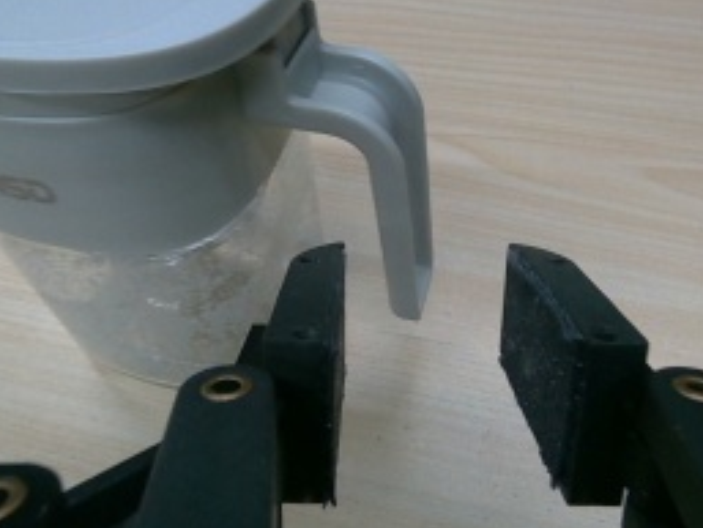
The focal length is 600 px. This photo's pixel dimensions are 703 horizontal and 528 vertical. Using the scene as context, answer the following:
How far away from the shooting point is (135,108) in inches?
3.99

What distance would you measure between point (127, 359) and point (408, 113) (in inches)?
4.28

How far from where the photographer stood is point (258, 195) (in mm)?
138

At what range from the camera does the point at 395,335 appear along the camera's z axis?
0.623ft

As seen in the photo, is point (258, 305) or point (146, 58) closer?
point (146, 58)

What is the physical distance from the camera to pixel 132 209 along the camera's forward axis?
4.72 inches

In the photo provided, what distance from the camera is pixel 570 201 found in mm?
220

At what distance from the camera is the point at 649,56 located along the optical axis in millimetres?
273

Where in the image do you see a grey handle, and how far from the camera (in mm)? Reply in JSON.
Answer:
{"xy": [398, 187], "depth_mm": 129}

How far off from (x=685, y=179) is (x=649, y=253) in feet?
0.143

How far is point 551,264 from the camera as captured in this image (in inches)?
3.68

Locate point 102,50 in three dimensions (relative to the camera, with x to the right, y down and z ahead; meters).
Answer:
(-0.037, -0.032, 0.090)

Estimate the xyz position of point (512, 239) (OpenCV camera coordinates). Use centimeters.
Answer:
(5.8, -0.9, 21.1)

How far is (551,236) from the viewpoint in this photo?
21.0cm

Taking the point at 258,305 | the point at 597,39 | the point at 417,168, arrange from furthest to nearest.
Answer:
the point at 597,39 > the point at 258,305 > the point at 417,168

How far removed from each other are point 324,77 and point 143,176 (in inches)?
1.67

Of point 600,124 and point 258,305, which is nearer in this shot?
point 258,305

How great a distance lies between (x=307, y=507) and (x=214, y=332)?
0.053 m
